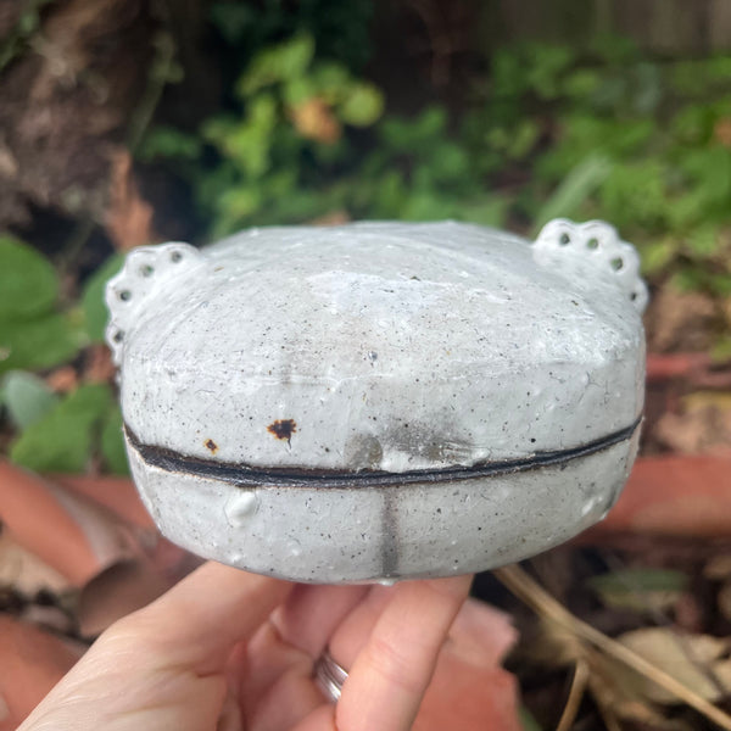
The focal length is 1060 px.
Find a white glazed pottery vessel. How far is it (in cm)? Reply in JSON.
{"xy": [381, 395], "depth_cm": 20.7}
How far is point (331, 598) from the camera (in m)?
0.290
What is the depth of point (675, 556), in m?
0.327
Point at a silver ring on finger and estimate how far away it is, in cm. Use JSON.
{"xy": [329, 676], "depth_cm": 28.0}
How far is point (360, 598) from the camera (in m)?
0.292
